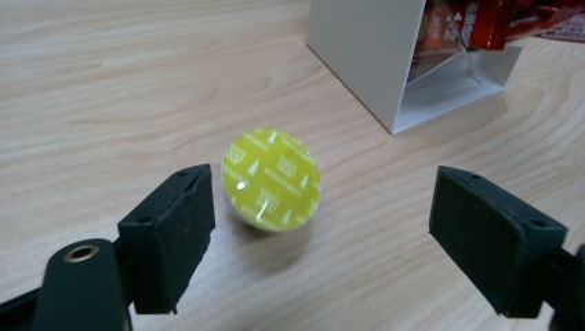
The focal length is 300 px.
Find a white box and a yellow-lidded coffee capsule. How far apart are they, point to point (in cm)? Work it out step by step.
White box: pixel (362, 31), depth: about 20.9 cm
Yellow-lidded coffee capsule: pixel (271, 175), depth: about 14.8 cm
Offset in the image plane: about 11.6 cm
Depth offset = 20.9 - 14.8 = 6.1 cm
Straight-line distance = sqrt(offset in the image plane^2 + depth offset^2) = sqrt(11.6^2 + 6.1^2) = 13.1 cm
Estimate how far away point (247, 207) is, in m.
0.140
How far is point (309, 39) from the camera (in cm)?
26.9
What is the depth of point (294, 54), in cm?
26.7
